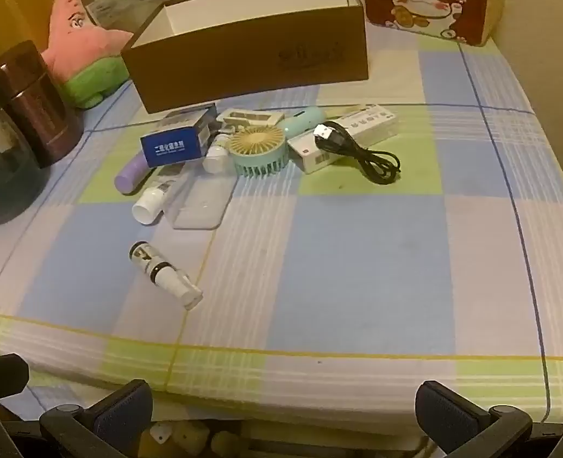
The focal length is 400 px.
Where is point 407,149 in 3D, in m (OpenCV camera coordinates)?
(0.143, -0.093, 0.444)

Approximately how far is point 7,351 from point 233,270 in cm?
26.3

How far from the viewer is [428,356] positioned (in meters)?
0.278

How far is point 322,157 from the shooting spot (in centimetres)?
43.3

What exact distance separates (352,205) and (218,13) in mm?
534

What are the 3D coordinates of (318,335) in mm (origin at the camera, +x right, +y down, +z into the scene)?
(29, 82, 307)

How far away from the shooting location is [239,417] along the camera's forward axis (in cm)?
30.3

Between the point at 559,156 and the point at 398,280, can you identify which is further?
the point at 559,156

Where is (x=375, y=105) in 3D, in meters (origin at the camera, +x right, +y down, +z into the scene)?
(0.122, -0.165, 0.513)

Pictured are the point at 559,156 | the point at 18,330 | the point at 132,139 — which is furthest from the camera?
the point at 559,156

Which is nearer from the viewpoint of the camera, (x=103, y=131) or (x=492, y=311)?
(x=492, y=311)

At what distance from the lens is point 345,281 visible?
338mm

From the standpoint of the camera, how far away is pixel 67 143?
58.5 centimetres

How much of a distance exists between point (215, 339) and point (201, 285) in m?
0.059

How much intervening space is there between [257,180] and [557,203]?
1.070 ft

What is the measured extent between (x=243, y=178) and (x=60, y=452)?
403 mm

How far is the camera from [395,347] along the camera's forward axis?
0.289 meters

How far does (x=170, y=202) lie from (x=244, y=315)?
0.180 metres

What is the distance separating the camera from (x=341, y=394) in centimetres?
27.2

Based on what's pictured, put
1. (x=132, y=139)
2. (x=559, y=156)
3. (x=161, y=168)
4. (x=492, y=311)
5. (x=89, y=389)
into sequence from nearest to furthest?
1. (x=492, y=311)
2. (x=89, y=389)
3. (x=161, y=168)
4. (x=132, y=139)
5. (x=559, y=156)

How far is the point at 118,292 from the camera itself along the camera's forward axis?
14.67 inches

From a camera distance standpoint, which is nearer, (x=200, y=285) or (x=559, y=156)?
(x=200, y=285)

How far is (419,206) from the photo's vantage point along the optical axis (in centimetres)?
38.1
